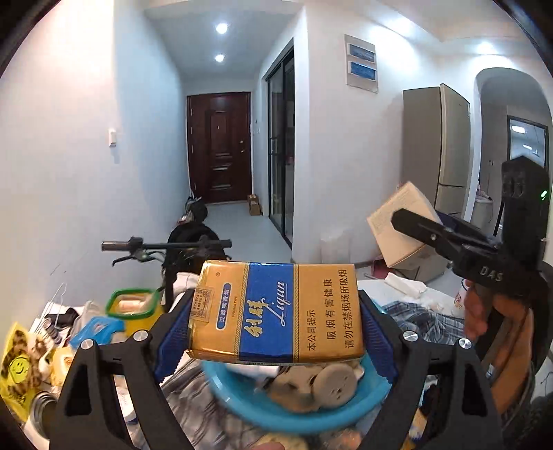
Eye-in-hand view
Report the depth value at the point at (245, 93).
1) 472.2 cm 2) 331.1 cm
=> 2
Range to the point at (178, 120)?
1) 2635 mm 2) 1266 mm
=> 1
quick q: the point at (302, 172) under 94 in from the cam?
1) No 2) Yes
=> 2
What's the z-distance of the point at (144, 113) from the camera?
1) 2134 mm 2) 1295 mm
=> 2
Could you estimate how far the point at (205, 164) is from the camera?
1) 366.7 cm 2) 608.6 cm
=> 1
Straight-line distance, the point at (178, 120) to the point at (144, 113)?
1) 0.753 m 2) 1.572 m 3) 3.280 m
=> 2
